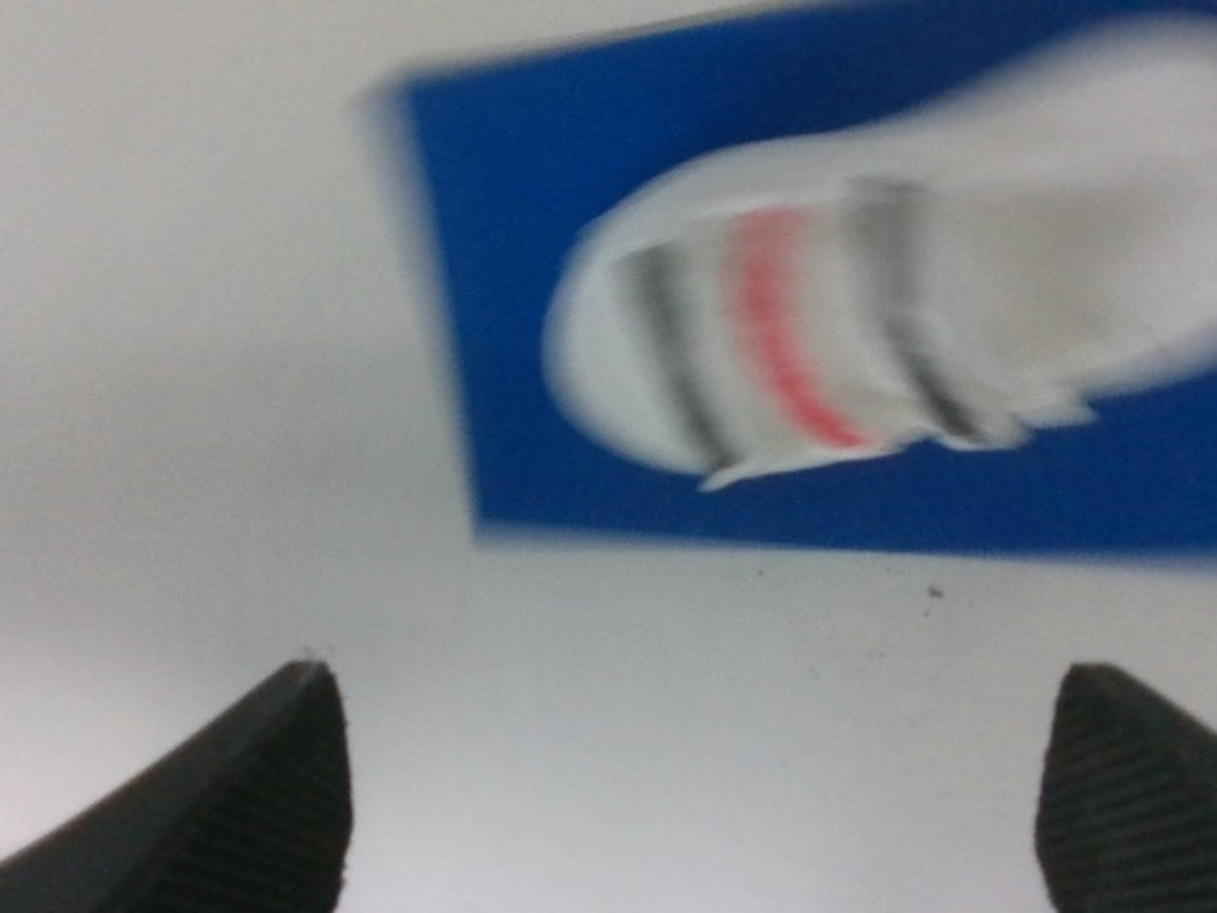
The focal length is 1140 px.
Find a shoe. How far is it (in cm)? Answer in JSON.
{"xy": [934, 254], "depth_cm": 18.6}
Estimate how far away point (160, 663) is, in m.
0.28
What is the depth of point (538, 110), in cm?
22.2
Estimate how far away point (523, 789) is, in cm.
26.4
